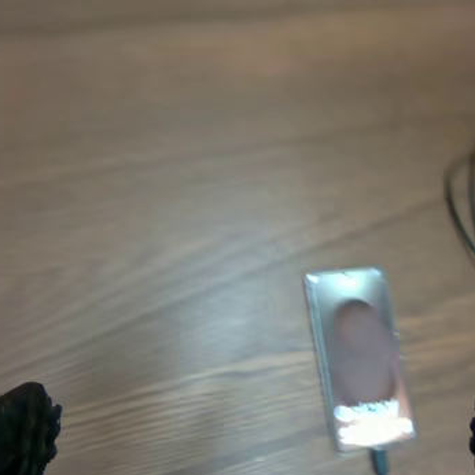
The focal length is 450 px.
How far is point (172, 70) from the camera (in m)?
0.476
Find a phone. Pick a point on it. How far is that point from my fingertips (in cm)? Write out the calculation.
Where the fingertips would meet: pixel (264, 405), depth ≈ 9.5 cm
Phone: pixel (369, 416), depth ≈ 40.6 cm
Ahead = object depth - fingertip depth = 40.6 - 9.5 = 31.1 cm
Right of the fingertips ≈ 9.3 cm
Down from the fingertips ≈ 12.0 cm
Distance = √(ahead² + right² + down²) = √(31.1² + 9.3² + 12.0²) = 34.6 cm
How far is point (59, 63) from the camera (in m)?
0.453
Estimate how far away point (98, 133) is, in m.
0.440
